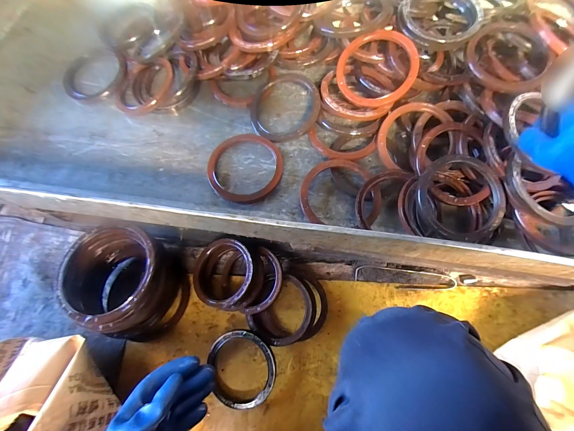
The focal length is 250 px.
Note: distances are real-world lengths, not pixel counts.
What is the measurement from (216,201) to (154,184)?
0.446 ft

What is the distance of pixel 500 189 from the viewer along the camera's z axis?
451mm

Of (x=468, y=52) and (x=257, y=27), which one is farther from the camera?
(x=257, y=27)

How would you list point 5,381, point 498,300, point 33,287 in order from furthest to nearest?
point 33,287, point 498,300, point 5,381

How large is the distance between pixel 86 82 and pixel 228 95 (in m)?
0.34

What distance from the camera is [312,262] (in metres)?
0.59

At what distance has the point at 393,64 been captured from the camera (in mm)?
510

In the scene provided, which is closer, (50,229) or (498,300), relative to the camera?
(498,300)

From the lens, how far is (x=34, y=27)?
66.8 centimetres

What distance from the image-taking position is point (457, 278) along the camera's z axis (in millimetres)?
567

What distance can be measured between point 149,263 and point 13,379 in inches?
11.73

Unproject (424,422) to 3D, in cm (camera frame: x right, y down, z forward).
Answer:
(8.5, 12.7, 15.5)

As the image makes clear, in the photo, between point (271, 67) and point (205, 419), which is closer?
point (205, 419)

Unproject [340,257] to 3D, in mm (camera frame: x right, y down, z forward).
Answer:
(125, 99, 589)

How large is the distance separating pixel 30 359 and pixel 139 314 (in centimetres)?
20.7

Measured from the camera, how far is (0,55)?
0.62 m

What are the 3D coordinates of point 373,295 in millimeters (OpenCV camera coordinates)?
(194, 179, 566)

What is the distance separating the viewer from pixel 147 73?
2.013 feet

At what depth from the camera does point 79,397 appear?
0.40m

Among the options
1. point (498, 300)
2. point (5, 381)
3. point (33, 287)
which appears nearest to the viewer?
point (5, 381)

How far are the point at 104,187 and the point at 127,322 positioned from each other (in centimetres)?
26.8

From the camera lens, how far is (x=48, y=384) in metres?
0.41

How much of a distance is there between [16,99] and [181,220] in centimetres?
55.3
